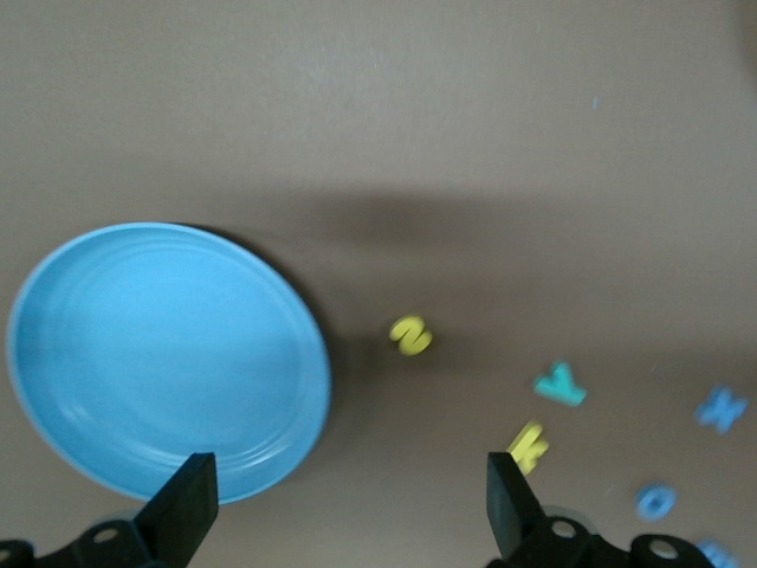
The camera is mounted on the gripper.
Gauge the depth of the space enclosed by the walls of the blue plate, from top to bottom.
1.6 centimeters

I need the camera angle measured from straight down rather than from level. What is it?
16 deg

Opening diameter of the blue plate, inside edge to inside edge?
18.7 centimeters

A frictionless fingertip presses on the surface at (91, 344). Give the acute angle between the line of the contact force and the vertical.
9 deg

